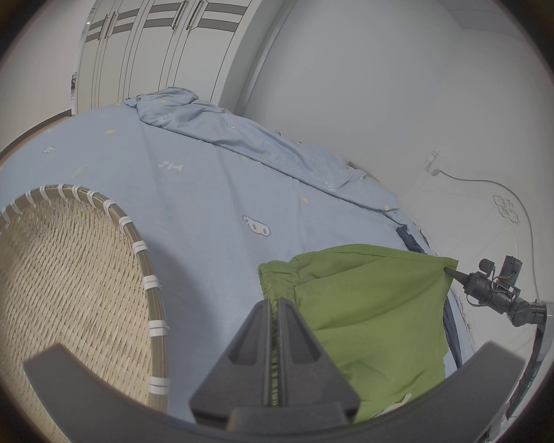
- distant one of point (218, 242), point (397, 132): Point (397, 132).
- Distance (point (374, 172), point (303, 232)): 168.5 cm.
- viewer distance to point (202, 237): 19.8 cm.
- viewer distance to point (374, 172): 151.5 cm.
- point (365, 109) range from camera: 111.1 cm.
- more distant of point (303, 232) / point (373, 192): Point (373, 192).
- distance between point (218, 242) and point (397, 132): 188.9 cm.
